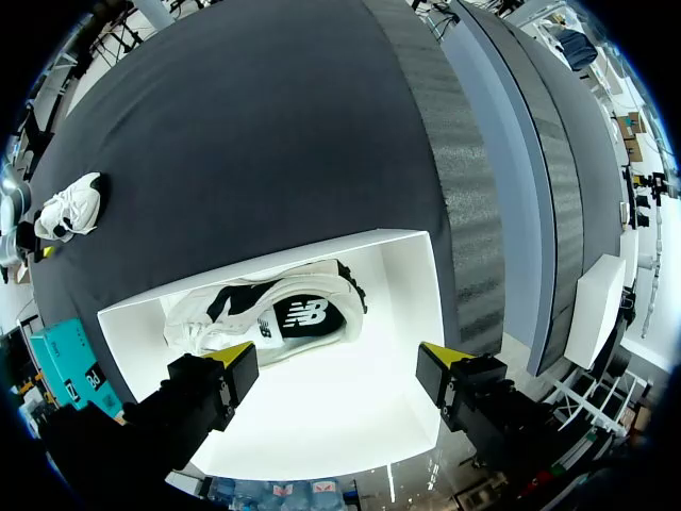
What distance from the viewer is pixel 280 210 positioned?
288 mm

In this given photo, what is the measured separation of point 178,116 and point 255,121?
0.154 metres

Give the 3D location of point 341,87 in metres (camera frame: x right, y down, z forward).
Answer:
(0.004, -0.264, 0.269)

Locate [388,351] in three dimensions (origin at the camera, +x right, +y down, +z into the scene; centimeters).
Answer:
(8.0, 14.3, 32.9)

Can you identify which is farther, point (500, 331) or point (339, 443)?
point (500, 331)

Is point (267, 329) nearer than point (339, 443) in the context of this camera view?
Yes

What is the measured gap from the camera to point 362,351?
32.4 cm

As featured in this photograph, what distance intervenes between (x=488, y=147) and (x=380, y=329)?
1.309 ft

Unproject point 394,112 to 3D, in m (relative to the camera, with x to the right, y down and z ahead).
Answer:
(0.086, -0.228, 0.283)

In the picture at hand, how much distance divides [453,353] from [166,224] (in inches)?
15.01

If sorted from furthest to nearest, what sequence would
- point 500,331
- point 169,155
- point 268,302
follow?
1. point 500,331
2. point 169,155
3. point 268,302

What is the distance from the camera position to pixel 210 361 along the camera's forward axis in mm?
75

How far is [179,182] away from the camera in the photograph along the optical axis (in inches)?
10.40

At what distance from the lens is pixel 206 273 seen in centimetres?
26.2

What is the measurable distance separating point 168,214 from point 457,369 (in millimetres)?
383

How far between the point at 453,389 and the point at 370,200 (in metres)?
0.267

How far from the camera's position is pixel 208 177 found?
269mm

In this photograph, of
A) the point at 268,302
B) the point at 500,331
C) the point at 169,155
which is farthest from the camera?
the point at 500,331

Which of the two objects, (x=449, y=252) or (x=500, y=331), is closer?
(x=449, y=252)

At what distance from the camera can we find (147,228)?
266 mm

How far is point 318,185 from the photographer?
0.948ft

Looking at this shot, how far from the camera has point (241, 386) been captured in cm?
8.5

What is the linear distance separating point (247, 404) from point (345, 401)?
17.6cm
